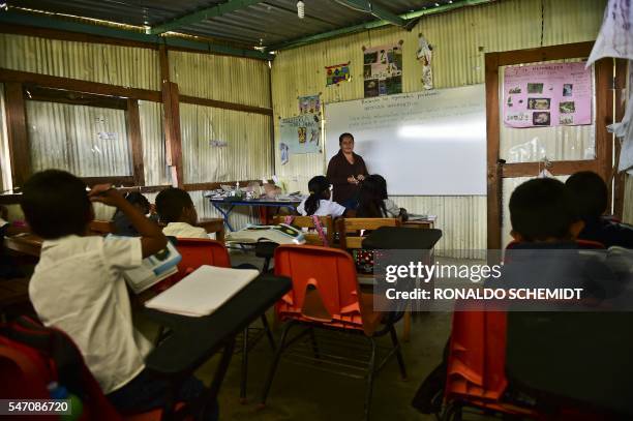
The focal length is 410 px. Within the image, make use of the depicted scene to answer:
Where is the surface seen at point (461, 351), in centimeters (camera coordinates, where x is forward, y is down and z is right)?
(117, 40, 42)

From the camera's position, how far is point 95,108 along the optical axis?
436 centimetres

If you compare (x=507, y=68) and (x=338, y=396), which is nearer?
(x=338, y=396)

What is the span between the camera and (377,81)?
5203 mm

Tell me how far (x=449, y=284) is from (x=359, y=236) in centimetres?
158

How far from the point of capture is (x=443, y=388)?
1.29 meters

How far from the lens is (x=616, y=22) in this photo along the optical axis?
2398 mm

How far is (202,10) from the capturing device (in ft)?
14.1

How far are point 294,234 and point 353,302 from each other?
2.27 ft

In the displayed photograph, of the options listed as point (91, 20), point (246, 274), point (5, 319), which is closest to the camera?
point (246, 274)

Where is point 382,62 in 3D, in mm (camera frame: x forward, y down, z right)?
(5137, -1852, 822)

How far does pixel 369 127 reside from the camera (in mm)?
5305

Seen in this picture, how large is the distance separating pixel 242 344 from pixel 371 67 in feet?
13.2

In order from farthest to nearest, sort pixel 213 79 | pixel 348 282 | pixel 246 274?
pixel 213 79, pixel 348 282, pixel 246 274

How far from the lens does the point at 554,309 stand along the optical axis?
1.04 meters

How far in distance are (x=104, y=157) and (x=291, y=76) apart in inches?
112

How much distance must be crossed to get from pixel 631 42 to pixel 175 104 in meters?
4.42

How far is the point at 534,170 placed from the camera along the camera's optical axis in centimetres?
442

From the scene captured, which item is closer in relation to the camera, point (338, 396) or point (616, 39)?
point (338, 396)

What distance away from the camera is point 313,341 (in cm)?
231

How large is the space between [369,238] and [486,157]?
11.1 feet

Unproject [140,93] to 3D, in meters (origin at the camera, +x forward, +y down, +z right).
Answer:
(4.69, -1.34, -2.02)

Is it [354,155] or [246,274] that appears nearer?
[246,274]
